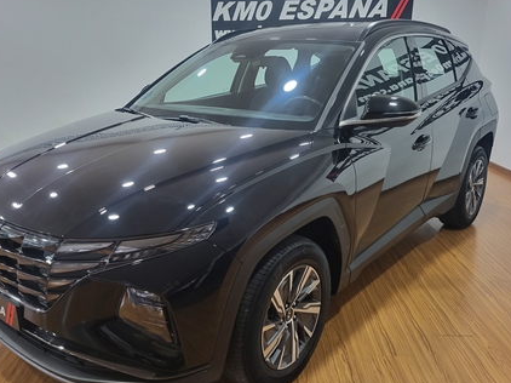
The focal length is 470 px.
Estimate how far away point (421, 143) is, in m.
2.75
